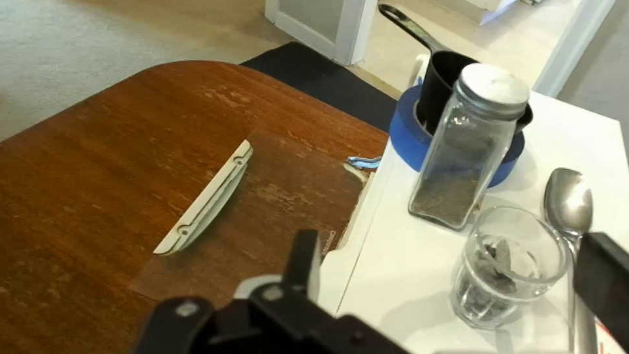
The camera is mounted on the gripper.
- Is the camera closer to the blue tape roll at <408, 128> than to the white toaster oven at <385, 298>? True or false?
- false
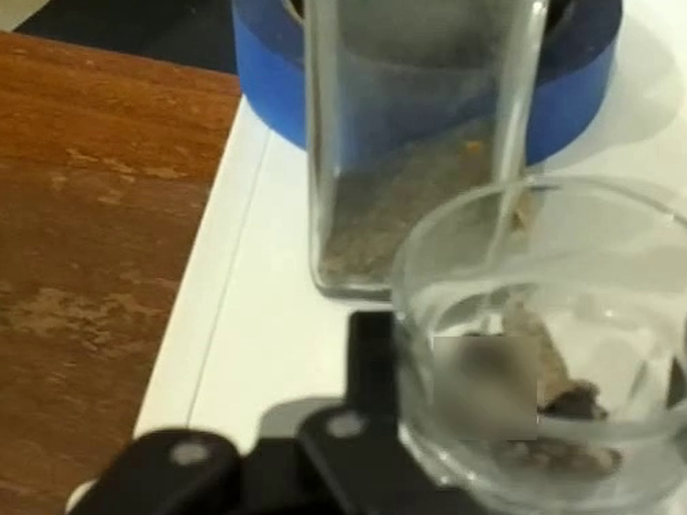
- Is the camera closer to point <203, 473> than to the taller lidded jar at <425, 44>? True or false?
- true
